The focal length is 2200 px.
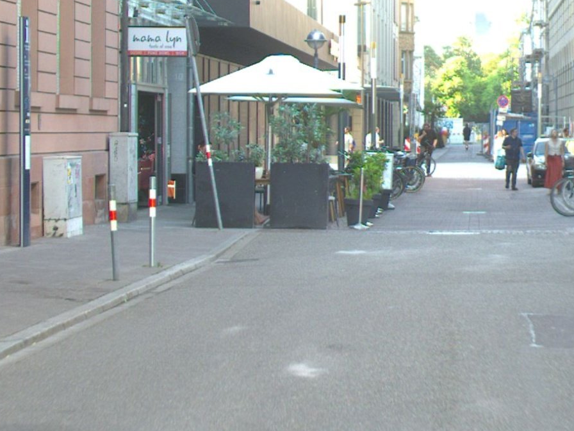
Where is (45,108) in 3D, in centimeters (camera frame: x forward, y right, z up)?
(2711, -298, 131)

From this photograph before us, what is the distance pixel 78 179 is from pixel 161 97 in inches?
474

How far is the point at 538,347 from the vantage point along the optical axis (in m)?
16.0

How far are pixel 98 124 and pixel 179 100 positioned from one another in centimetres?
916

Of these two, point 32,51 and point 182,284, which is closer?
point 182,284

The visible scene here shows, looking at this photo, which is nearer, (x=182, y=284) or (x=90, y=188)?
(x=182, y=284)

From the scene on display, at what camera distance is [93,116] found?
32.0m

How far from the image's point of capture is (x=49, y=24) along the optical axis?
29.2 meters

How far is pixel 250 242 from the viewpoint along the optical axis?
30309mm

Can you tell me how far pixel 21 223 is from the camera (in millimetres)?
26991

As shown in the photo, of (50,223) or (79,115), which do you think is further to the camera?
(79,115)

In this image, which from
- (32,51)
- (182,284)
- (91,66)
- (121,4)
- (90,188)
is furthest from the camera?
(121,4)

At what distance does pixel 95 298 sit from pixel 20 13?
7.53 m

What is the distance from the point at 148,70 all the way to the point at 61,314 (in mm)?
19229

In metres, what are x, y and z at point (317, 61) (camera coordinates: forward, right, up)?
(39.17, 0.54, 2.72)

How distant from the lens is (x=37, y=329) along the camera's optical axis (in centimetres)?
1737

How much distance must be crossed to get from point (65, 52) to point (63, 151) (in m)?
1.32

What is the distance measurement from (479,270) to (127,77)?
456 inches

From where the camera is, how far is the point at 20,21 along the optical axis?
27.0 meters

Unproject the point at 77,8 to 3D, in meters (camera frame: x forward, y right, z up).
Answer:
(30.64, -2.92, 2.86)

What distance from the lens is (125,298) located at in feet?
67.3

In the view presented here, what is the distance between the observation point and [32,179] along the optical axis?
27.7 m

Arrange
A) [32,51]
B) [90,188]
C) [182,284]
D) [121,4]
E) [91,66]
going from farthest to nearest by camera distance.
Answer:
[121,4] → [91,66] → [90,188] → [32,51] → [182,284]
